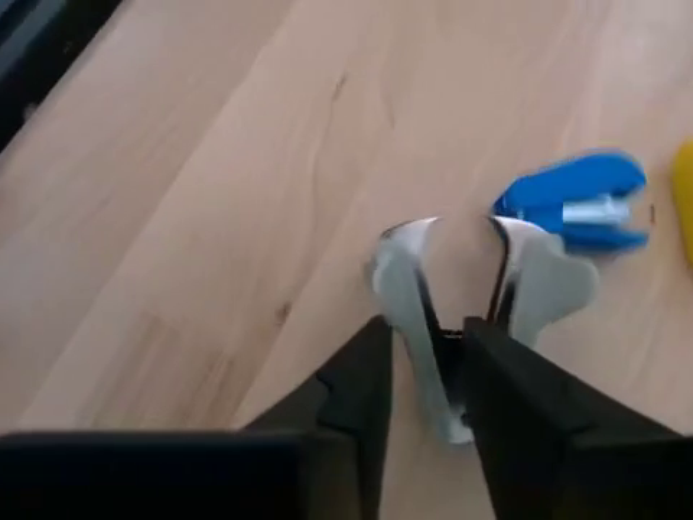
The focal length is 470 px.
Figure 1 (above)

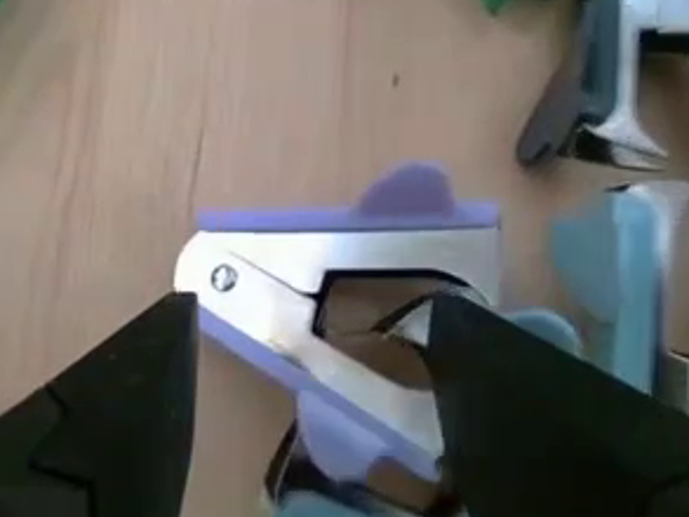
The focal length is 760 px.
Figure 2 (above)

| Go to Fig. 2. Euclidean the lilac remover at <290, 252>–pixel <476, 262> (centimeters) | 3 |
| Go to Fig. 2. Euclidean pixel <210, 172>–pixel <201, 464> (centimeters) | 5 |
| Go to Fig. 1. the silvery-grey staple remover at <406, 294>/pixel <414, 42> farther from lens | pixel <414, 42> |
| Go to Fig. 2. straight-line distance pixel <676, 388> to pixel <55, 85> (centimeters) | 12 |
